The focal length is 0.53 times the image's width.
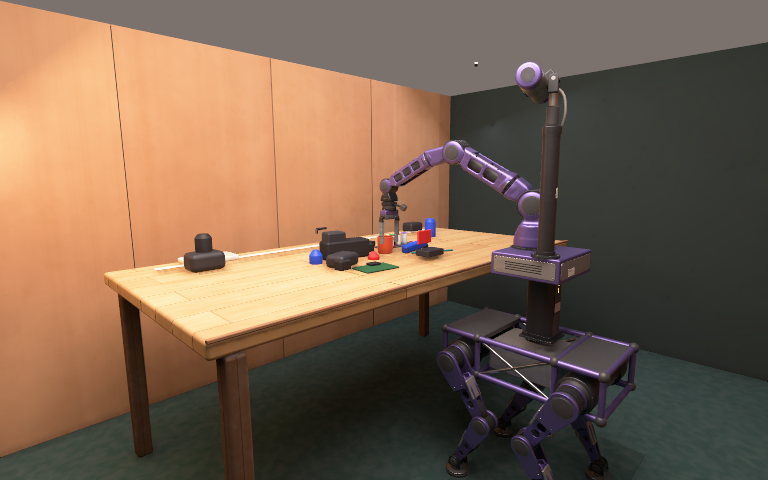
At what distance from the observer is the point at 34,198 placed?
1.75 meters

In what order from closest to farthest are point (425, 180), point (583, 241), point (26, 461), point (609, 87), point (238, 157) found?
point (26, 461) < point (238, 157) < point (609, 87) < point (583, 241) < point (425, 180)

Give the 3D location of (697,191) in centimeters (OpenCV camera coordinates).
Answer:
(186.9, -28.9, 249.0)

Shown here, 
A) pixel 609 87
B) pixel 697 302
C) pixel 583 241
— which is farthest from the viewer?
pixel 583 241

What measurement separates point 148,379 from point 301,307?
1468 mm

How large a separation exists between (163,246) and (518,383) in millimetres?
2053

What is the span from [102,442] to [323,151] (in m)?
1.94

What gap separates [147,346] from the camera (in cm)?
212.6

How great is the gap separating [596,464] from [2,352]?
2.43 metres

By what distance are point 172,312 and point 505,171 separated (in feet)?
3.85

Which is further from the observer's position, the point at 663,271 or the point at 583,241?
the point at 583,241

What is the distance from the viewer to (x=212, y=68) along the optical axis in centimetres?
220.9

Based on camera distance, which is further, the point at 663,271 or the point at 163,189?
the point at 663,271

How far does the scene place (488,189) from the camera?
3487mm

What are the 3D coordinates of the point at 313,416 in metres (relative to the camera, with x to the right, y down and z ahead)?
(-0.346, 0.867, 2.052)

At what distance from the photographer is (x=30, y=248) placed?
5.783 feet

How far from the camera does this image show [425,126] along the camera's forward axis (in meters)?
3.46

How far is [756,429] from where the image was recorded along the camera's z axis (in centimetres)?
192.2

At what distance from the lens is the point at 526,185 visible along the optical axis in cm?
147.2

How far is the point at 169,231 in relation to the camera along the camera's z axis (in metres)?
2.14

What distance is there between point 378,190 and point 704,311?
2.23 m

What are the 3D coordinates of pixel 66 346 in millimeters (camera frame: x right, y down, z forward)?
(-1434, 481, 1886)

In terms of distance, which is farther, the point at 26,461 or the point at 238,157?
the point at 238,157
